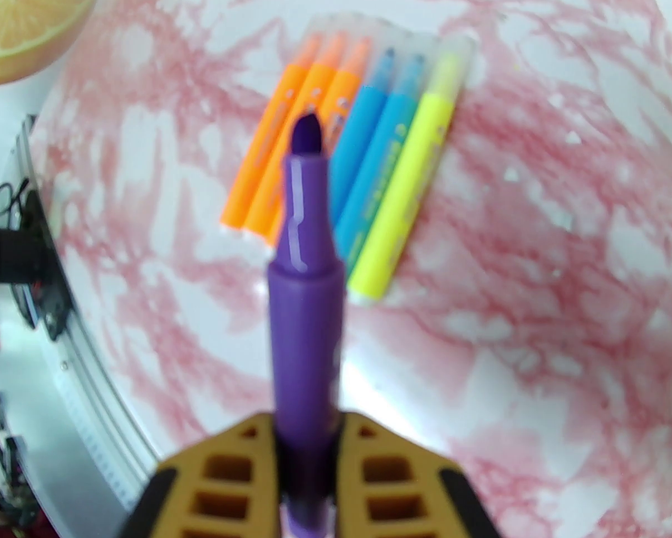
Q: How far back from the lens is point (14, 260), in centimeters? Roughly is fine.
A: It's 27 cm away.
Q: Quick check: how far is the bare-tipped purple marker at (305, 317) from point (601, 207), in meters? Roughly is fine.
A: Looks like 0.14 m.
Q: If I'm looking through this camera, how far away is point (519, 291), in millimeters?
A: Roughly 142 mm.
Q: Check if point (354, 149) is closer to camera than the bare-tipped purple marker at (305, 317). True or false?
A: false
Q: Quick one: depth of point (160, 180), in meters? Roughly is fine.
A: The camera is 0.23 m from point (160, 180).
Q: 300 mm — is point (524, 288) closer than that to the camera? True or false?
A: true
